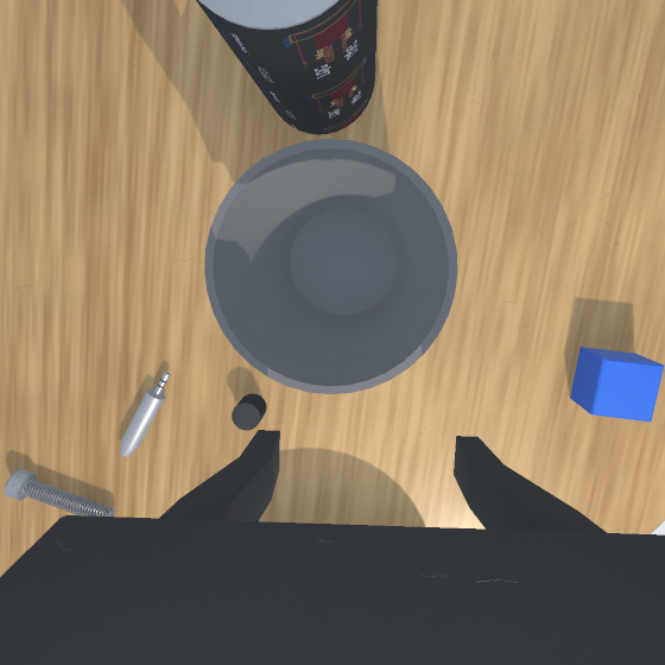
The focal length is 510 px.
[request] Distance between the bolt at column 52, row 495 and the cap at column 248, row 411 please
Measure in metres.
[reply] 0.128m
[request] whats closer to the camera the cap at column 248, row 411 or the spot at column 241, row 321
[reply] the spot at column 241, row 321
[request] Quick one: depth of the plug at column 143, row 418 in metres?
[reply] 0.276m
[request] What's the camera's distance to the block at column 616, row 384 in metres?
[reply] 0.236m
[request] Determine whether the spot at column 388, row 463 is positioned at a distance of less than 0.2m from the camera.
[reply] nope
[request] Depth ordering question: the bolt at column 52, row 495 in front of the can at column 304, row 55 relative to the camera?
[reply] nope
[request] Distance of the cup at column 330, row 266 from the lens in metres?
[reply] 0.260m
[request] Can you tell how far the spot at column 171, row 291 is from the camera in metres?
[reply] 0.273m
